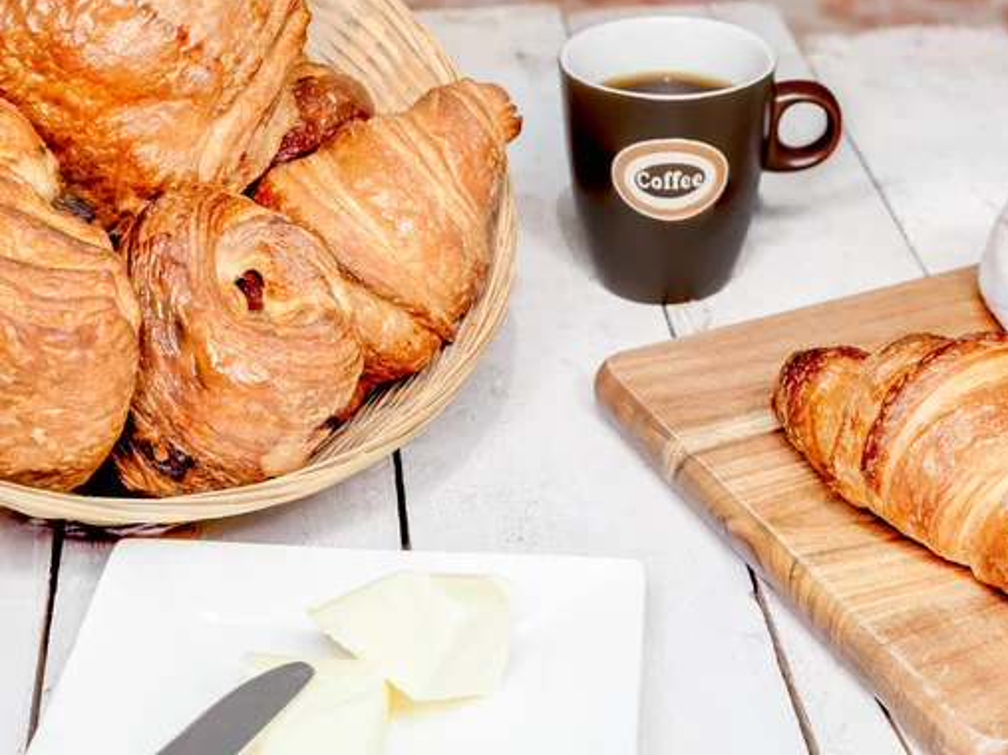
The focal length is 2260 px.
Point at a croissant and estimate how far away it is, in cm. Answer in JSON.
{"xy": [977, 467], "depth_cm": 67.2}
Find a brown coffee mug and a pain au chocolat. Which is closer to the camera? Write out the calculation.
Brown coffee mug: at (676, 148), depth ≈ 80.3 cm
Pain au chocolat: at (231, 346), depth ≈ 67.1 cm
Comparison: 67.1 < 80.3
Closer to the camera: pain au chocolat
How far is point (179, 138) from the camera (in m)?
0.708
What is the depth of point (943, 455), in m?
0.678
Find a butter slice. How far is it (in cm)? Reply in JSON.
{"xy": [426, 632], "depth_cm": 63.7}
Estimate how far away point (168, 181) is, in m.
0.712
